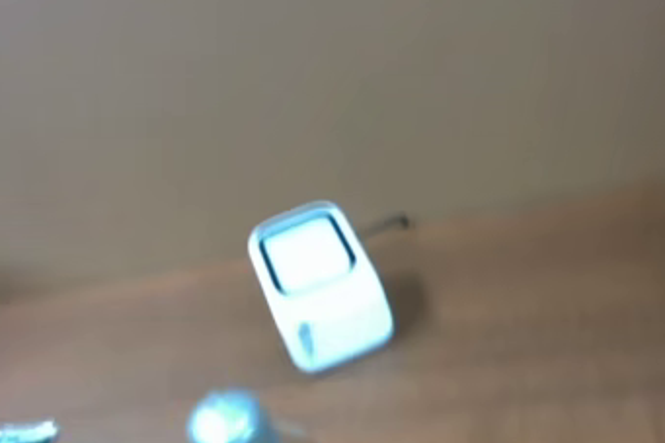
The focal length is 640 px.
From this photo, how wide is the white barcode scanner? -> 8.9 cm
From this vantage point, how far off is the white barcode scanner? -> 52.0 cm
